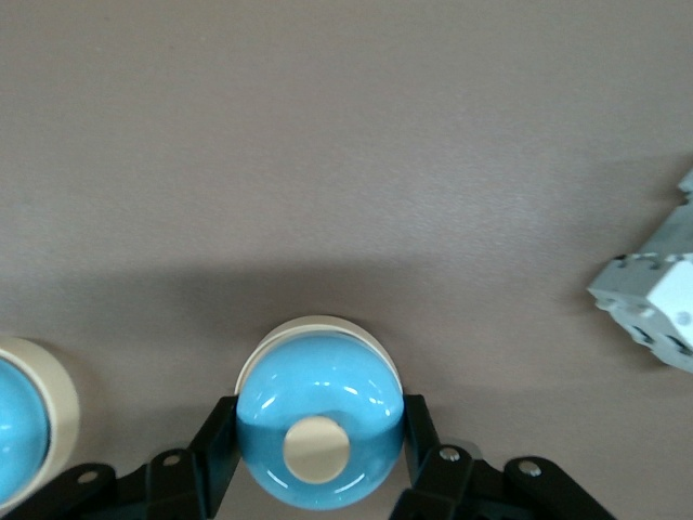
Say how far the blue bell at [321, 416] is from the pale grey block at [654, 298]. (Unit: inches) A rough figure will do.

4 in.

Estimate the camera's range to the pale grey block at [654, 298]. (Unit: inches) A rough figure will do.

5 in.

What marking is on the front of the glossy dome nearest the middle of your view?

A plain cream-coloured circle

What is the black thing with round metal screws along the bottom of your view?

Your gripper's fingers

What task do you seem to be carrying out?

Possibly picking up or pressing a domed object

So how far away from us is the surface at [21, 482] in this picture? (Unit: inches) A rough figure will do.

6 in.

